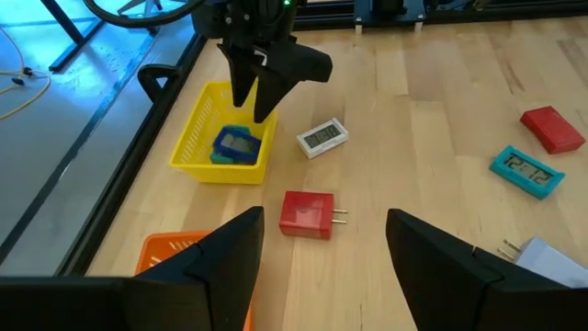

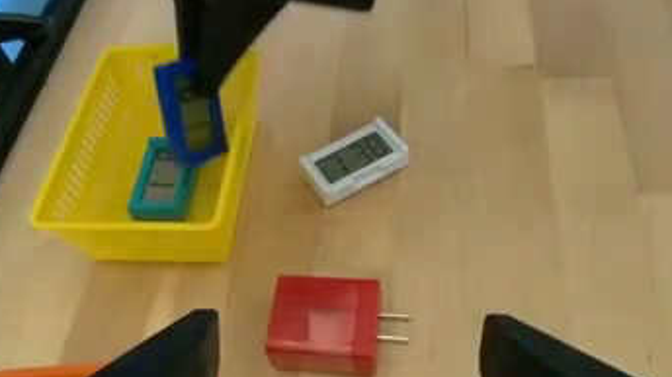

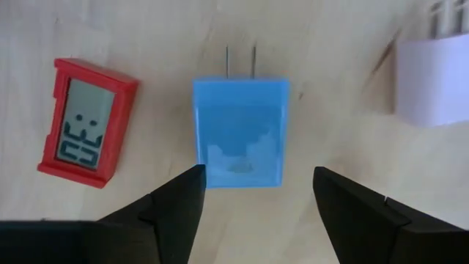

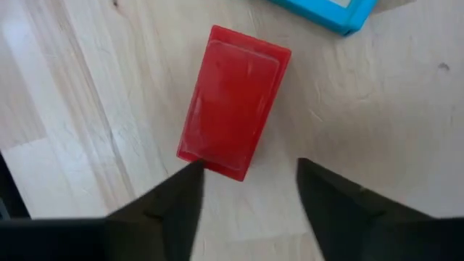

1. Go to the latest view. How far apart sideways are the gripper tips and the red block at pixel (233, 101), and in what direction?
0.9 cm to the left
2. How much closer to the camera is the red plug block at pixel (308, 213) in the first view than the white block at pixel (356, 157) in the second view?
7.8 cm
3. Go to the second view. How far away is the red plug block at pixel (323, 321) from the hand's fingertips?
21.6 cm
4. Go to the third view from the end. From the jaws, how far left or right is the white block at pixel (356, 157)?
3.1 cm to the right
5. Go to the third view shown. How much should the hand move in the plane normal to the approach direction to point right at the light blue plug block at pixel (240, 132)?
0.8 cm to the left and 1.8 cm up
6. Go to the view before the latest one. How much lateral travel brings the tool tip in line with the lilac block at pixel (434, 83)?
8.7 cm to the right
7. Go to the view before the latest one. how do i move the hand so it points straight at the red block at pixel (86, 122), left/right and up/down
8.8 cm to the left and 1.9 cm up
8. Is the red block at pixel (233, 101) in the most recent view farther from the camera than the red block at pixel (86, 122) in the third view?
No
